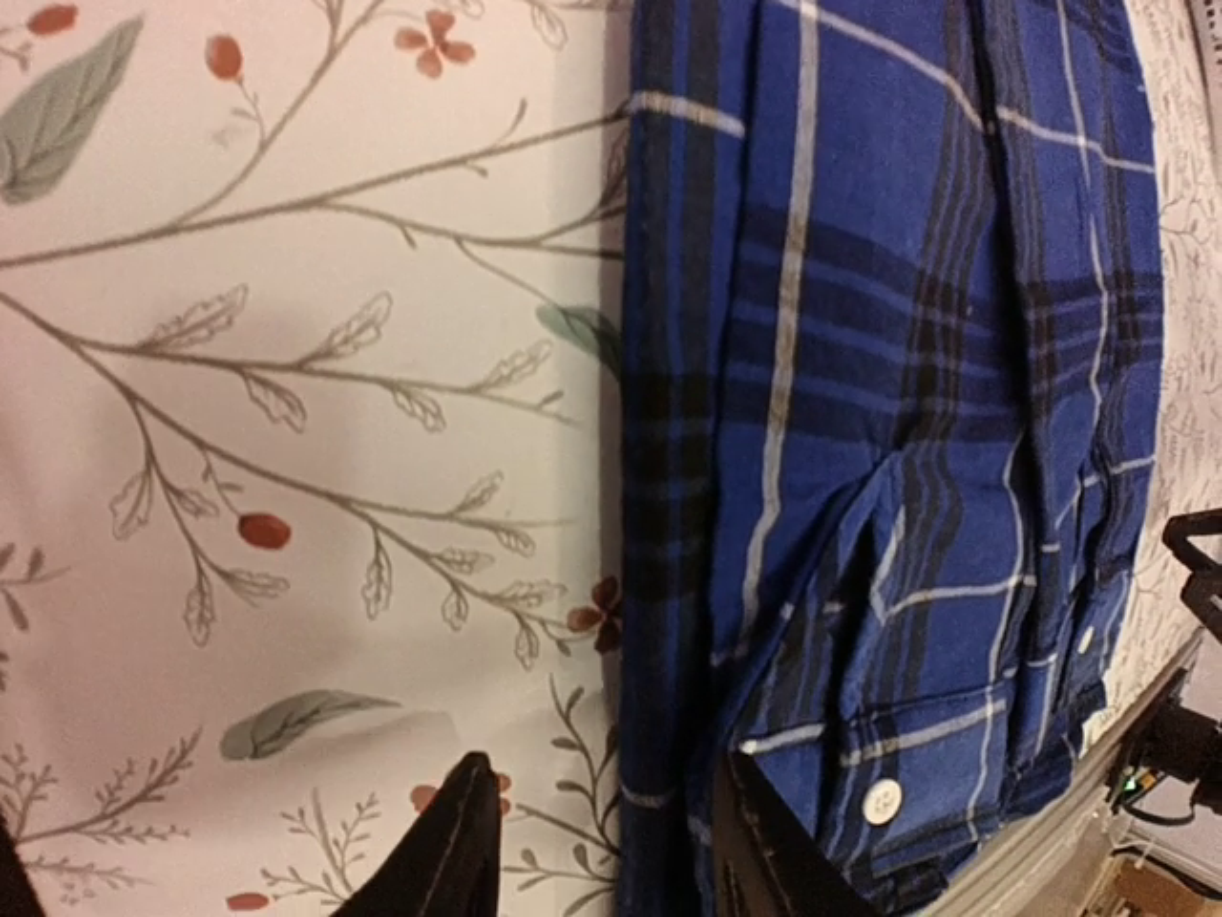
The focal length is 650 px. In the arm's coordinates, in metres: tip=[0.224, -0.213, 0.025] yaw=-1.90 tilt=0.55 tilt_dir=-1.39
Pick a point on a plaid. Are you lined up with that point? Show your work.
Plaid: at (892, 291)
Spot straight below the gripper: (544, 705)
Offset right in the image ≈ 0.067 m
Offset up in the image ≈ 0.077 m
Image right, in the arm's axes = (cos(yaw), sin(yaw)) = (cos(-1.90), sin(-1.90)) = (-0.323, -0.946)
Image up, in the arm's axes = (-sin(yaw), cos(yaw)) = (0.946, -0.323)
Move = offset right × image right + offset up × image up = 0.067 × (-0.323, -0.946) + 0.077 × (0.946, -0.323) = (0.051, -0.088) m
New position = tip + move = (0.224, -0.213) + (0.051, -0.088) = (0.275, -0.301) m
Distance to move = √(0.051² + (-0.088)²) = 0.102 m
Lined up (within 0.02 m)? 0.102 ≥ 0.02, so no
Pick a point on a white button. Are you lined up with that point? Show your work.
White button: at (884, 797)
Spot straight below the gripper: (544, 705)
Offset right in the image ≈ 0.086 m
Offset up in the image ≈ -0.050 m
Image right, in the arm's axes = (cos(yaw), sin(yaw)) = (cos(-1.90), sin(-1.90)) = (-0.323, -0.946)
Image up, in the arm's axes = (-sin(yaw), cos(yaw)) = (0.946, -0.323)
Move = offset right × image right + offset up × image up = 0.086 × (-0.323, -0.946) + (-0.050) × (0.946, -0.323) = (-0.075, -0.065) m
New position = tip + move = (0.224, -0.213) + (-0.075, -0.065) = (0.149, -0.278) m
Distance to move = √((-0.075)² + (-0.065)²) = 0.099 m
Lined up (within 0.02 m)? 0.099 ≥ 0.02, so no
